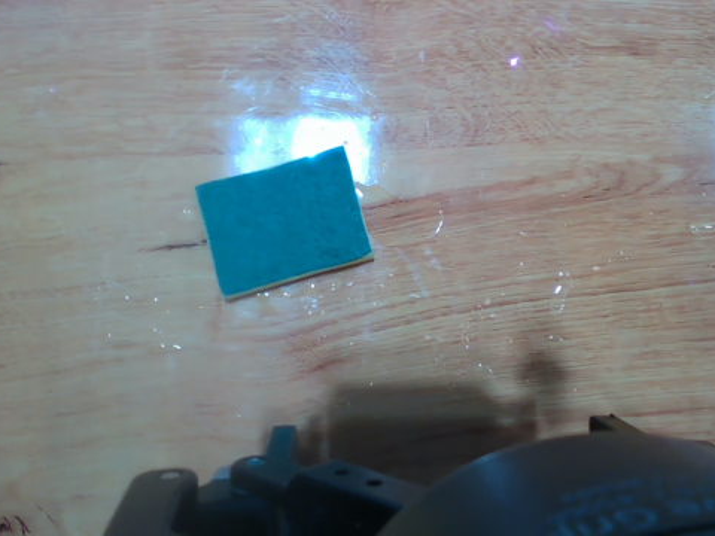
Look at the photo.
What depth does the camera see point (464,289) at (mm)? No need to be exact. Leave out the unit.
430
How far into the scene is point (618,369), counting from the camera (mm)? No need to be exact. Leave out the unit.
435
Please tell me the depth of point (131,308) as seen from the camera. Answer in mm. No need to be exact. Leave out the unit.
421
